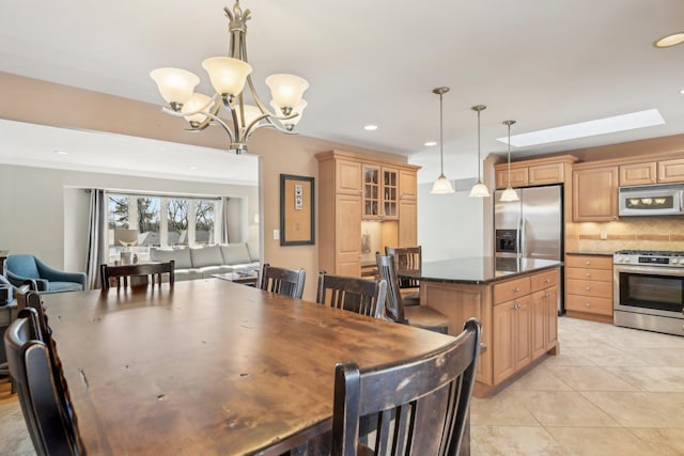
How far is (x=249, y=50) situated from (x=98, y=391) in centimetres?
208

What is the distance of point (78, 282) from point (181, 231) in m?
2.77

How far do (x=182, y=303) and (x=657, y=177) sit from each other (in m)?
5.25

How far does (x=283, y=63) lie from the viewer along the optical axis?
96.6 inches

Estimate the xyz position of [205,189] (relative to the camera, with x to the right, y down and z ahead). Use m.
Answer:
(-3.18, -0.90, 8.33)

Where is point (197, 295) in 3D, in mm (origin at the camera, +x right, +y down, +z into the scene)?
(-848, 394, 2090)

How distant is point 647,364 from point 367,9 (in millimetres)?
3703

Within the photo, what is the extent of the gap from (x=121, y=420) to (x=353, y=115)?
3290mm

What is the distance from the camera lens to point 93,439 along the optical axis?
650 millimetres

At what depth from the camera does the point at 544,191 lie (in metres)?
4.94

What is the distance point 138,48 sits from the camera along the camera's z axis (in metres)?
2.21

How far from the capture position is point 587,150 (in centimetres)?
508

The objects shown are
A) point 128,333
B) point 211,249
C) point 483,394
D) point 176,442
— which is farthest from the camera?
point 211,249

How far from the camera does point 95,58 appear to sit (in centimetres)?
232

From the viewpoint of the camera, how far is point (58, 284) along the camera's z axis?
5469 millimetres

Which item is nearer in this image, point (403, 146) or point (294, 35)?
point (294, 35)

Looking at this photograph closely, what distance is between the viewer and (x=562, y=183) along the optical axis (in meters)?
4.84

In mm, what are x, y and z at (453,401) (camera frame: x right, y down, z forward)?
(238, 370, 762)

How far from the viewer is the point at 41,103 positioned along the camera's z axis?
2.62 meters

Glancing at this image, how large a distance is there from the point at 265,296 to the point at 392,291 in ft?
2.89

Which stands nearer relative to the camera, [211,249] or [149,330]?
[149,330]

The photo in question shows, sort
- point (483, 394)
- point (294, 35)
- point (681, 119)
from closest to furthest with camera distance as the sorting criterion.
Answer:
point (294, 35) → point (483, 394) → point (681, 119)

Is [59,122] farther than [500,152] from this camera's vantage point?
No
